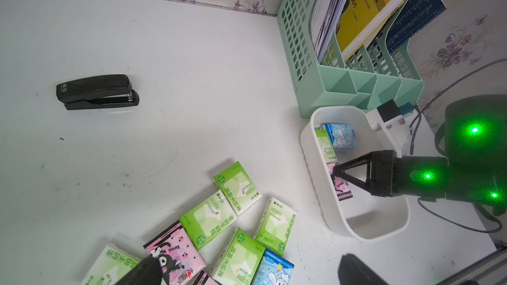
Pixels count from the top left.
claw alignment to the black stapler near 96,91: Left: 0.24 metres, then up: 0.04 metres.
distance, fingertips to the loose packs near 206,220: 0.21 metres.
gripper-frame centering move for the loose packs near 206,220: Left: 0.07 metres, then down: 0.12 metres.
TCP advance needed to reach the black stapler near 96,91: 0.25 metres.
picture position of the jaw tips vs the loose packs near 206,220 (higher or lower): Lower.
